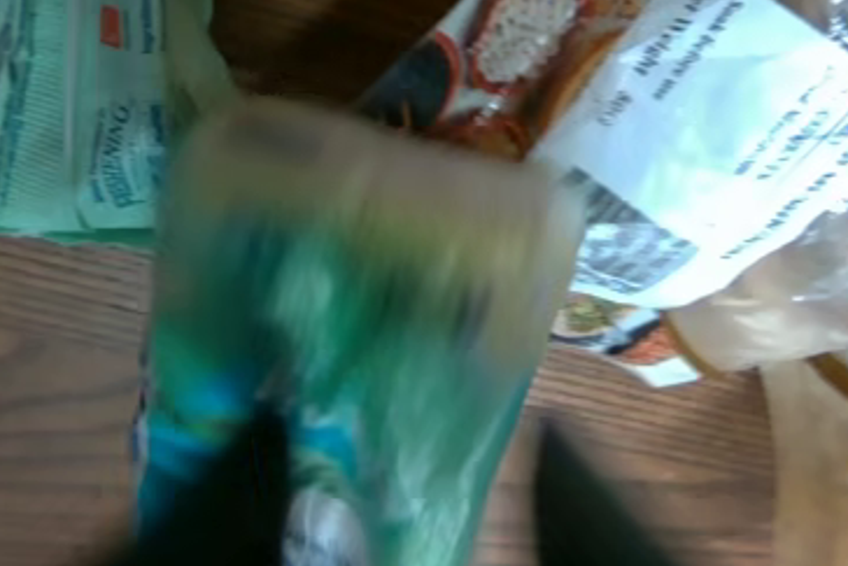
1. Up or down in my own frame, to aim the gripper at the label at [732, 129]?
Up.
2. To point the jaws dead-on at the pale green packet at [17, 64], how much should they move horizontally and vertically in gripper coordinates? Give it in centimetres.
Left: 5.3 centimetres and up: 4.0 centimetres.
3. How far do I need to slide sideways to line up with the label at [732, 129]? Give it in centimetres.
Right: 4.3 centimetres.
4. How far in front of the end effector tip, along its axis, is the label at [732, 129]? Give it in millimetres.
18 millimetres.
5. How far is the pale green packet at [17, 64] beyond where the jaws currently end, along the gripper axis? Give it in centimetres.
3.1 centimetres.
